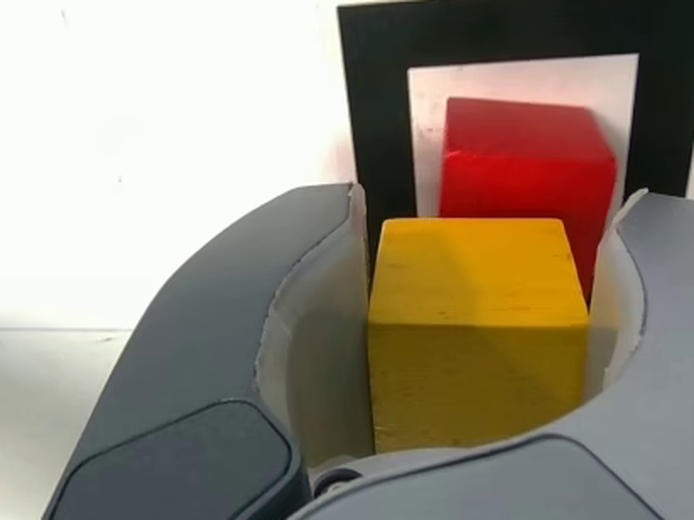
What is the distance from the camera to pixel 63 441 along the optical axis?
292mm

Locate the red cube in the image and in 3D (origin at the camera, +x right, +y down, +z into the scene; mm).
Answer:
(527,171), at (42, -21, 151)

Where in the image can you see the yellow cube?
[475,325]

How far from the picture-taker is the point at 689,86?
0.174m

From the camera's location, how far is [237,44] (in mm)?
186

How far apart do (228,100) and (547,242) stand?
0.349 feet

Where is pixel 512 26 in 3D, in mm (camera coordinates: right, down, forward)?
(44, -62, 173)

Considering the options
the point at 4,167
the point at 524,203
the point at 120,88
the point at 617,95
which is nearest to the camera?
the point at 524,203

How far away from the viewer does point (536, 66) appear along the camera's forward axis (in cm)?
17.7

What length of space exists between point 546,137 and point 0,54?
16.1 cm

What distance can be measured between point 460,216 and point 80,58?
0.403ft

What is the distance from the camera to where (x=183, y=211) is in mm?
219

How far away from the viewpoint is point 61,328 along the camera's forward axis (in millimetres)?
256

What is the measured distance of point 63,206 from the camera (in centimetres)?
22.5

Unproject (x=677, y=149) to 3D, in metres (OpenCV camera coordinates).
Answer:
(0.094, -0.031, 0.184)

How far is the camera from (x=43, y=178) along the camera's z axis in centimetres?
22.0

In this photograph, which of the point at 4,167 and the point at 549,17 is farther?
the point at 4,167

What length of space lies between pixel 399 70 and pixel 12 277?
0.534 feet

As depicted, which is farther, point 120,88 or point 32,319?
point 32,319
